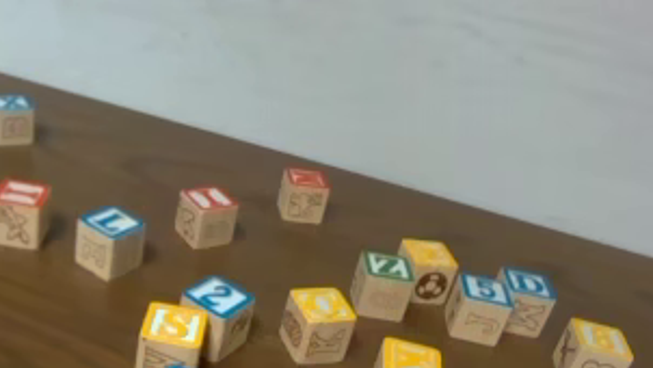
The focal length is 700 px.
<question>How far do you reckon point <76, 195> is from point <212, 89> in centimeters? Number only.</question>
<answer>19.0</answer>
<question>For this photo, is point <83, 317> or point <212, 89> closer to the camera?</question>
<answer>point <83, 317></answer>
<question>What's the depth of point <76, 195> in this frame in centimeters? Number only.</question>
<answer>48.2</answer>
<question>Please report the distance between the lens and point <556, 120>. (Unit: centimeters) Number only.</question>
<answer>59.6</answer>
<question>How far away does point <277, 154> sit from the point where this was shot in centimeters? Number only.</question>
<answer>63.3</answer>
<question>Let me know the depth of point <70, 317>. (Unit: centimeters) Number only.</question>
<answer>36.5</answer>
<question>camera to point <643, 237> distance pls
(Unit: centimeters) Number only.</question>
<answer>62.3</answer>
